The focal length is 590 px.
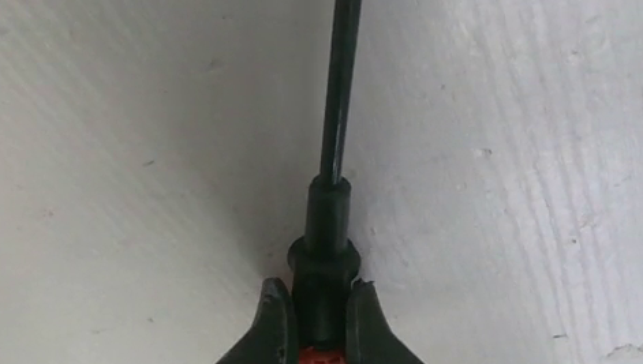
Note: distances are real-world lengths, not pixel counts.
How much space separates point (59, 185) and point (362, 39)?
7.9cm

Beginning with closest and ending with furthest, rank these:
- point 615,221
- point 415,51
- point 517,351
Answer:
point 415,51
point 615,221
point 517,351

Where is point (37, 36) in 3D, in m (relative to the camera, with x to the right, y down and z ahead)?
(-0.056, -0.029, 0.119)

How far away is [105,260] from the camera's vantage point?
15.4 cm

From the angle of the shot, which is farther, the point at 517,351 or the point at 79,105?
the point at 517,351

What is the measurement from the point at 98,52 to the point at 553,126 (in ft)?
0.315

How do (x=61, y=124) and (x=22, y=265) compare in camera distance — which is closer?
(x=61, y=124)

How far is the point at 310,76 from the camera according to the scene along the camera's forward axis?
0.400 feet

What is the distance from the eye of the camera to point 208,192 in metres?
0.140

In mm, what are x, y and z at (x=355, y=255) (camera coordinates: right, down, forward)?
(8, 18, 143)

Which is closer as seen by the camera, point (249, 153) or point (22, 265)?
point (249, 153)

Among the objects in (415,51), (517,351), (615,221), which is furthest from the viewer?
(517,351)

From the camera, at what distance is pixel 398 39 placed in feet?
0.382

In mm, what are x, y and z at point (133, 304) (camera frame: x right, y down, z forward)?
(-53, 35, 164)

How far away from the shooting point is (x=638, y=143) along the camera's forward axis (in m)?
0.129

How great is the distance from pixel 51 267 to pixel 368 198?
8.7cm

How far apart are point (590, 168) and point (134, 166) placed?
104 mm

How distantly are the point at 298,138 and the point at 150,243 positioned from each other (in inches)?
1.97

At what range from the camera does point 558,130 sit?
127 mm

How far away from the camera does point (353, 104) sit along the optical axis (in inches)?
4.91

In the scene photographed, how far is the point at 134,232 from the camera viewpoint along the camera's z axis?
0.486 feet

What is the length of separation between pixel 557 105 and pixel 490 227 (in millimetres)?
34

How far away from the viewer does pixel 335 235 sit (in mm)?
133
